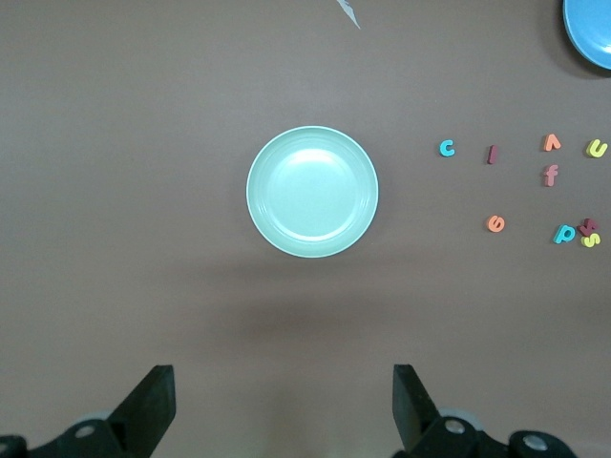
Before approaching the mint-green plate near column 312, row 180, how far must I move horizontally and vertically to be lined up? Right by 1.6cm and up by 10.7cm
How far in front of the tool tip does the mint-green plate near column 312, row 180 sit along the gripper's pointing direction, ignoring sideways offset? ~41.6cm
